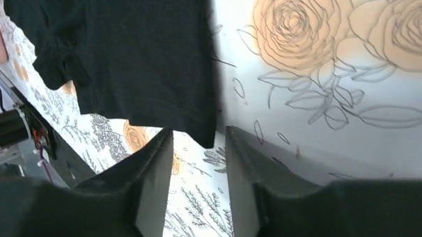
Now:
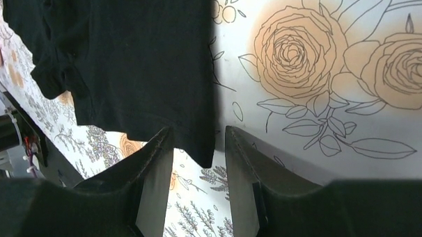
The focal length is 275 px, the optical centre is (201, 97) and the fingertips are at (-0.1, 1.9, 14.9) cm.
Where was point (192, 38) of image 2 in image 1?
[188, 13]
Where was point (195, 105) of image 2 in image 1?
[194, 84]
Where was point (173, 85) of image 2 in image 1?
[171, 65]
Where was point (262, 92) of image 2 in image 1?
[263, 66]
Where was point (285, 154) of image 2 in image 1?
[290, 130]
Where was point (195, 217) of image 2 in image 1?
[200, 202]
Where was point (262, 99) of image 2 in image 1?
[263, 72]
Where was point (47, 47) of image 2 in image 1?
[48, 37]
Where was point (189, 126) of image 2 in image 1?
[189, 107]
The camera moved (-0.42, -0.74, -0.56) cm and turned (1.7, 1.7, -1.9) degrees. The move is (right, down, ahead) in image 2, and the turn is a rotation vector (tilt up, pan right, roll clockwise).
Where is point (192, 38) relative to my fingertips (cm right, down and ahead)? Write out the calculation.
In image 1: (188, 13)
Lens distortion: small
With the camera's turn undone = (188, 13) rotated by (-1.7, -1.7, 1.9) degrees = (183, 21)
Disparity in y = 21 − 38 = -17 px
Pixels from centre = 21 − 97 = -76 px
Depth = (focal length × move down − pixels from centre × move ahead) / disparity = (275 × (-0.74) − (-76) × (-0.56)) / (-17) = (-203.5 − 42.56) / (-17) = -246.06 / (-17) = 14.5 cm
Right of the camera = (x − centre x) × depth / focal length = (192 − 201) × 14.5 / 275 = -0.5 cm
Down from the camera = (y − centre y) × depth / focal length = (38 − 97) × 14.5 / 275 = -3.1 cm
Offset = (right, down, depth) − fingertips = (-0.5, -3.1, 14.5) − (-0.1, 1.9, 14.9) = (-0.4, -5.0, -0.4) cm
Is that point where the fingertips would close? no
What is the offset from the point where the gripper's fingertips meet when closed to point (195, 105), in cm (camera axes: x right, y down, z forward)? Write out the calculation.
In image 1: (194, 84)
Lens distortion: small, but the parallax is too slight for a reliable depth
Depth ≈ 15.7 cm
Right of the camera = (x − centre x) × depth / focal length = (195 − 201) × 15.7 / 275 = -0.3 cm
Down from the camera = (y − centre y) × depth / focal length = (105 − 97) × 15.7 / 275 = 0.5 cm
Offset = (right, down, depth) − fingertips = (-0.3, 0.5, 15.7) − (-0.1, 1.9, 14.9) = (-0.2, -1.4, 0.8) cm
Is that point where the fingertips would close? no
